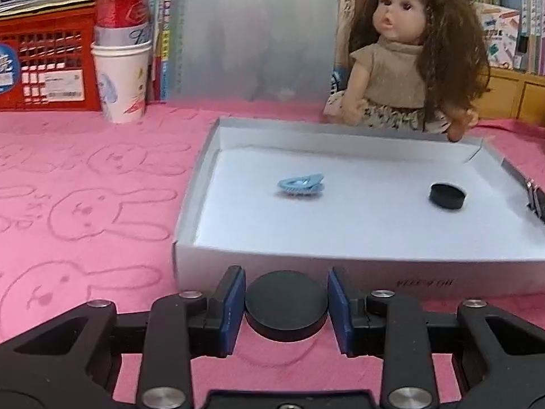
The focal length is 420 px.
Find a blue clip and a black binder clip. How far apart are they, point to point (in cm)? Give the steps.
Blue clip: at (301, 183), depth ≈ 36.1 cm
Black binder clip: at (538, 202), depth ≈ 32.9 cm
Offset across the image ≈ 21.2 cm
Depth offset = 36.1 − 32.9 = 3.2 cm
Total distance = √(offset across the image² + depth offset²) = √(21.2² + 3.2²) = 21.4 cm
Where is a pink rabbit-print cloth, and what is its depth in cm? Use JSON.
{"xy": [9, 214], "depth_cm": 29.2}
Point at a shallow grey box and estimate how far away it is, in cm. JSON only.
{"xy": [404, 276], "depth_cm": 24.2}
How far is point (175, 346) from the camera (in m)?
0.076
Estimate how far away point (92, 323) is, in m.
0.082
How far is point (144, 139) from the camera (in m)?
0.453
